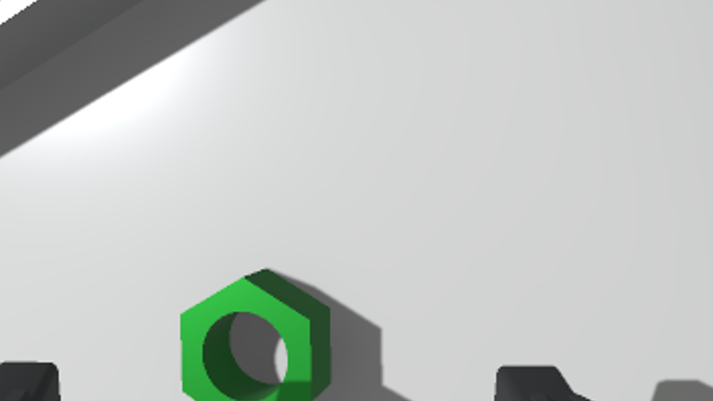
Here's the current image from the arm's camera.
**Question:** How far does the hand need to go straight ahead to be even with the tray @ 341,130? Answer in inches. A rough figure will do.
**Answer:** About 2 inches.

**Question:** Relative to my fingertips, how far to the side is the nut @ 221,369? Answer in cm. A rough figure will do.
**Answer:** Left by 1 centimetre.

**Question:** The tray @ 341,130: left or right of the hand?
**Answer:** Right.

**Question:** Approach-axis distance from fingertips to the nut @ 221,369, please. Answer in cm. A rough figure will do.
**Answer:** About 4 centimetres.

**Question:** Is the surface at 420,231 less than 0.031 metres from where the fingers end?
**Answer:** No.

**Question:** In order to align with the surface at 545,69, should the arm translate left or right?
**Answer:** Right.

